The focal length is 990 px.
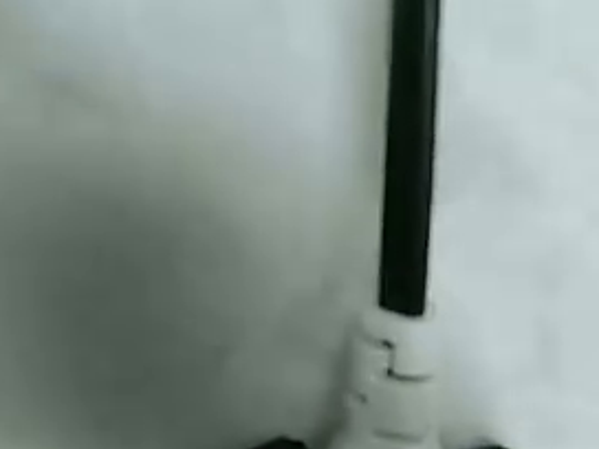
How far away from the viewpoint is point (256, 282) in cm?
10.5

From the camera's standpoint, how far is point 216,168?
3.92 inches

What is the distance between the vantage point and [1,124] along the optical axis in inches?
3.95

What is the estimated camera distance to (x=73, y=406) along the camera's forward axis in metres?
0.116

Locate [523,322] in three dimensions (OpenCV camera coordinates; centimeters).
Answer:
(2.4, 1.0, 10.3)

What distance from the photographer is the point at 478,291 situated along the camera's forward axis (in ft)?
0.335

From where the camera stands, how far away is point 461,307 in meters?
0.103

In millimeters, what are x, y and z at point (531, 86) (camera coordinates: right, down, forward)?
(21, -13, 91)

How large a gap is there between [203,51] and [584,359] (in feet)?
0.165

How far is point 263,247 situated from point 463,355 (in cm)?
2.5

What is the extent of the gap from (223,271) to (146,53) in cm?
2.3

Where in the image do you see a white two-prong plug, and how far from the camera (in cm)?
(386, 397), 10.8 cm

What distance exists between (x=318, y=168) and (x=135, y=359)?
0.032 m

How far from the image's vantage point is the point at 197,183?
0.101 metres

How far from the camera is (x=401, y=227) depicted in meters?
0.099
